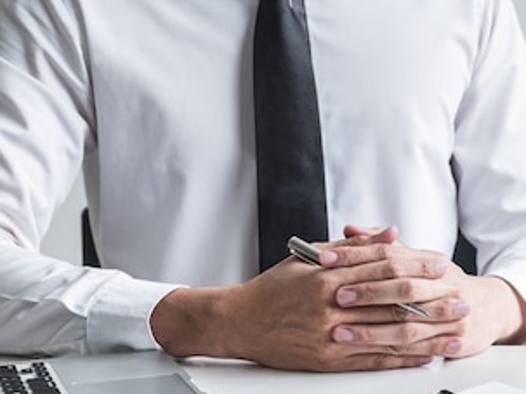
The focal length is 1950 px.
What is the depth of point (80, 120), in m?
1.635
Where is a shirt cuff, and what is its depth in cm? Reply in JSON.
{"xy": [124, 315], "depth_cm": 142.1}
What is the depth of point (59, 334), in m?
1.431
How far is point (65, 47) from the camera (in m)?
1.602
